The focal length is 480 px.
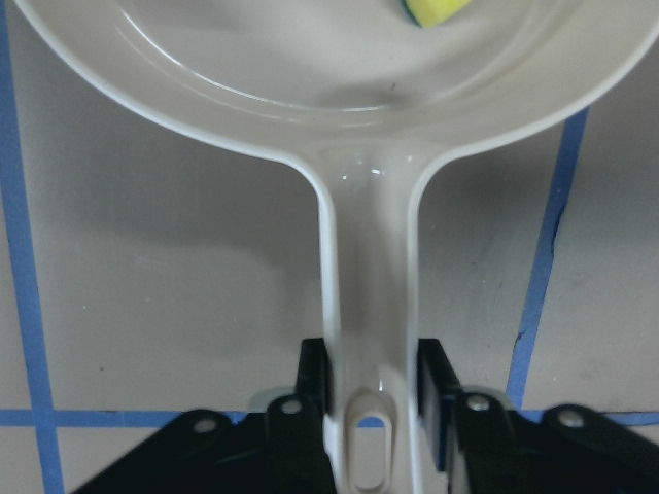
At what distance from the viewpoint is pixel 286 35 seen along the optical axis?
185 millimetres

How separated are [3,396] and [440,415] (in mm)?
214

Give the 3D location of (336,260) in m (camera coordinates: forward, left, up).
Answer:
(0.150, 0.001, -0.005)

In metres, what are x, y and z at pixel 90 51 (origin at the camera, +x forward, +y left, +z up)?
(0.145, 0.075, 0.059)

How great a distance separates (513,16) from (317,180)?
0.111m

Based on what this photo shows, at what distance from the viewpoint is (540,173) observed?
218 mm

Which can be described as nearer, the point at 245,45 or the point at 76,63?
the point at 76,63

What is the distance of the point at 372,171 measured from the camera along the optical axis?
0.506 feet

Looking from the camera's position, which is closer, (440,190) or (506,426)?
(506,426)

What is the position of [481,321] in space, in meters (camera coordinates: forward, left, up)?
(0.239, -0.071, -0.038)

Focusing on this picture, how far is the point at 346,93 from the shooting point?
194 mm

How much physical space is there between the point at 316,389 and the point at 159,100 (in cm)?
10.2

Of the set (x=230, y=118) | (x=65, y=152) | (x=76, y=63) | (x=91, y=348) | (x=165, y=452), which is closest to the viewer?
(x=165, y=452)

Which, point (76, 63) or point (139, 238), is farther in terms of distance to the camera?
point (139, 238)

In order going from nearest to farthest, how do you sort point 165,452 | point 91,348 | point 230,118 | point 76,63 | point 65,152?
1. point 165,452
2. point 76,63
3. point 230,118
4. point 65,152
5. point 91,348

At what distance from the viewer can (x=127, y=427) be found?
0.238 m

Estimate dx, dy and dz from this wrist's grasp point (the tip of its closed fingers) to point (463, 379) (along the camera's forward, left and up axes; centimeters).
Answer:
(9.0, -5.4, -3.0)

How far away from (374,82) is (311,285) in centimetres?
9.3

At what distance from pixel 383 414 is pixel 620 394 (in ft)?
0.581

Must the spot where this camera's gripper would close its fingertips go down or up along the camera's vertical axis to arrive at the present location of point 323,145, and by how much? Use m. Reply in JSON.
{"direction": "up", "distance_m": 0.071}

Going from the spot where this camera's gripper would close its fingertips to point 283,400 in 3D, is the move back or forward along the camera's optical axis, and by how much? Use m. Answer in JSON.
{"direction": "back", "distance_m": 0.049}

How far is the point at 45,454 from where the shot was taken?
0.239 m

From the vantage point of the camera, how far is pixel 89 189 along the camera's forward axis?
201 millimetres

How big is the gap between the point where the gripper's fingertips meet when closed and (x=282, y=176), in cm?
9.1

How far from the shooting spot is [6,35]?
0.181m

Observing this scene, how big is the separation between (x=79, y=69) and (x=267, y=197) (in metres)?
0.090

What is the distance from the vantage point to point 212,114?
16.6 centimetres
